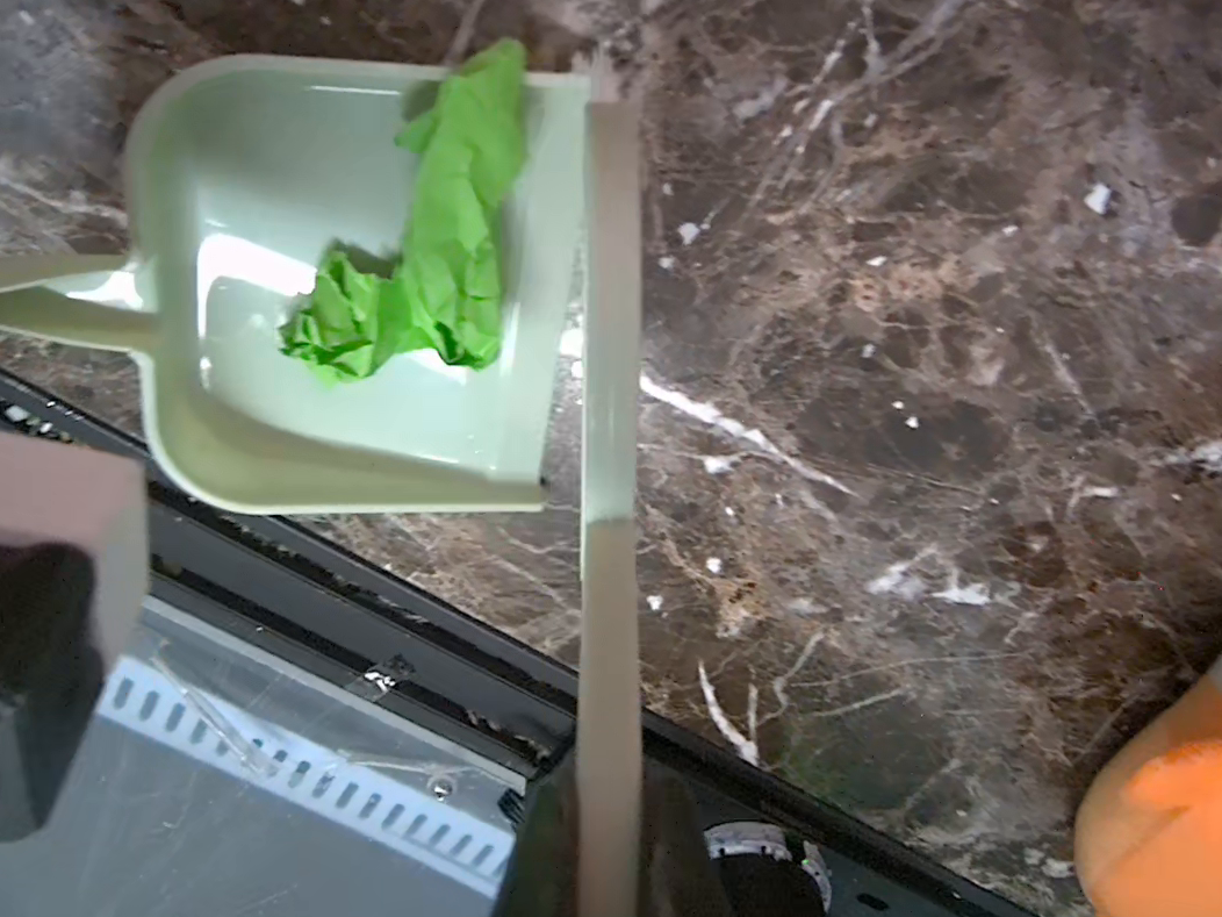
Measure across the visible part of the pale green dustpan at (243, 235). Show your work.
Real size: about 11.5 cm
Edge pixels: (227, 507), (254, 55)
Apparent size = sqrt((254 - 227)^2 + (507 - 55)^2) = 453 px
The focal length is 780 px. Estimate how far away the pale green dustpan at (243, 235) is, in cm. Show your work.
Distance from the camera = focal length * real size / apparent size = 780 * 11.5 / 453 = 19.8 cm
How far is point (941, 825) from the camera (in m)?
0.333
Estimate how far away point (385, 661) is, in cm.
30.6
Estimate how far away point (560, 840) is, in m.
0.078
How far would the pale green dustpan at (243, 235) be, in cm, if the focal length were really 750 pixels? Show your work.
Distance from the camera = focal length * real size / apparent size = 750 * 11.5 / 453 = 19.0 cm
